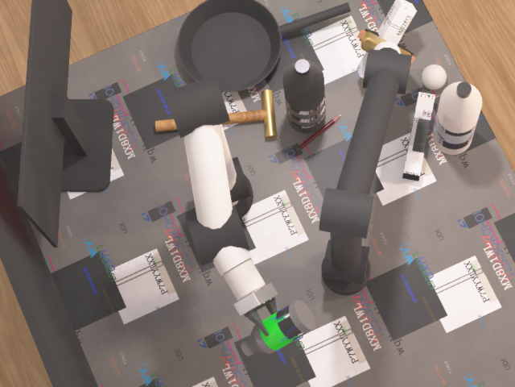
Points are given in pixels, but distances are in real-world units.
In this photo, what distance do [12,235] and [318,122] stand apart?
757 mm

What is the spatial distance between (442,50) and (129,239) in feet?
2.75

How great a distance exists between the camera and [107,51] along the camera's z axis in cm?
314.9

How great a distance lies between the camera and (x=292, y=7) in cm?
315.0

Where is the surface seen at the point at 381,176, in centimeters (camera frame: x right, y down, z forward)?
(27.8, -3.7, 302.5)

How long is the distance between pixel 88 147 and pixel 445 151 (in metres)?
0.81

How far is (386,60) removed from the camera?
108.22 inches

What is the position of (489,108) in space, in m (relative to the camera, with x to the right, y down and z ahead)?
(0.655, -0.240, 3.797)

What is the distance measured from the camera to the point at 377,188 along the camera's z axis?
9.904 ft

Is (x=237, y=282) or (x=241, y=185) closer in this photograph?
(x=237, y=282)

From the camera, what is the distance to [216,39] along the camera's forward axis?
10.287 feet

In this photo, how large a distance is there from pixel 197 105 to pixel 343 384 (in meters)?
0.76

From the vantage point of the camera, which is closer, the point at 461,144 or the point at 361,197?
the point at 361,197

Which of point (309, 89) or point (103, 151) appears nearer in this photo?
point (309, 89)

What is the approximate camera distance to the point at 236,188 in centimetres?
289.0

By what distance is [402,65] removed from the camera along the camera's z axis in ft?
9.00

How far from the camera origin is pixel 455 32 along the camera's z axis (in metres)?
3.87
